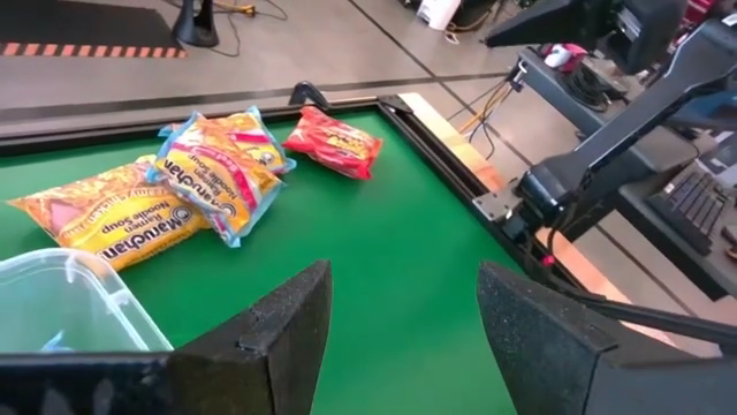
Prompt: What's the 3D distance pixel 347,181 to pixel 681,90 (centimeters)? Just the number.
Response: 46.0

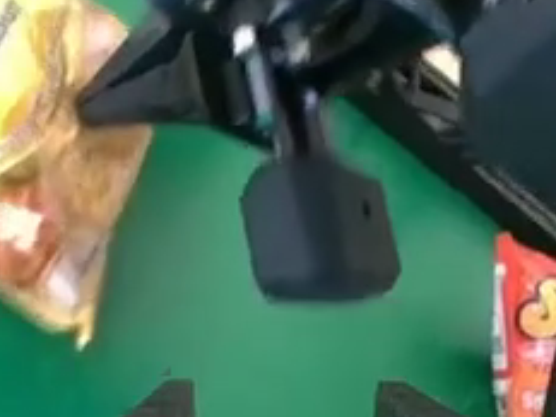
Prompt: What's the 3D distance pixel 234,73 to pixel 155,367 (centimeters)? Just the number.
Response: 11.6

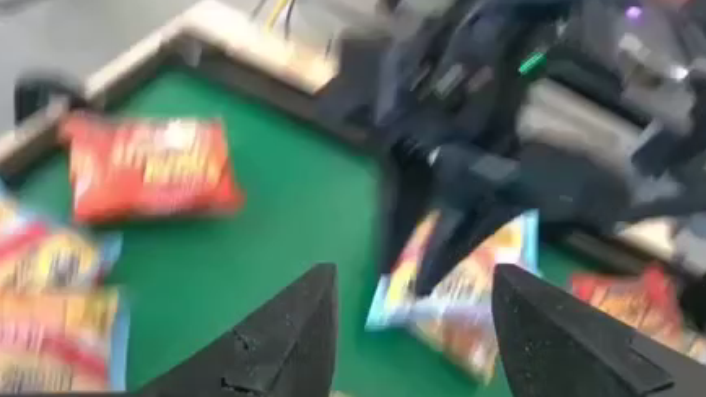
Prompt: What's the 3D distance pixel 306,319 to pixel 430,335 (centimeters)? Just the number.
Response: 42.1

